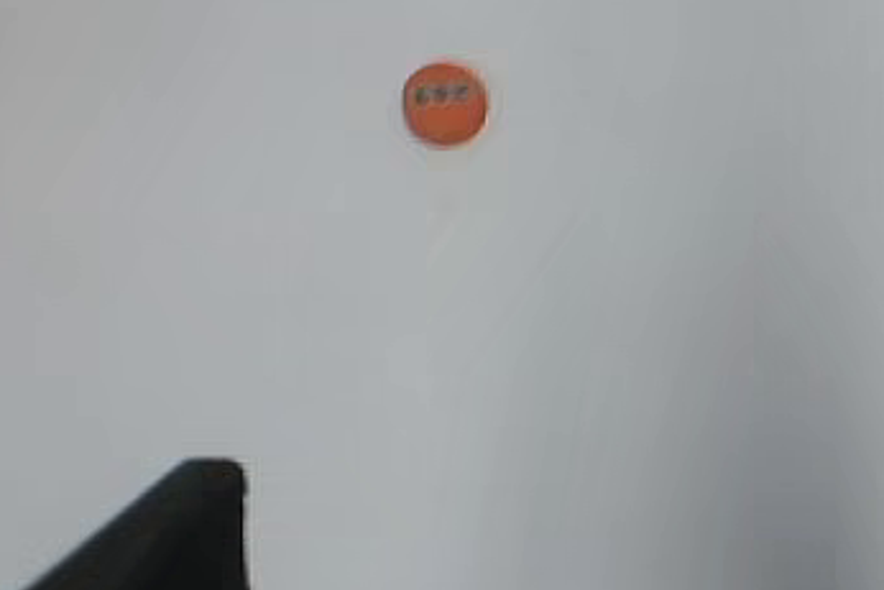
- Find the true width of the small orange disc. Answer in a sentence.
- The estimated width of the small orange disc is 3.1 cm.
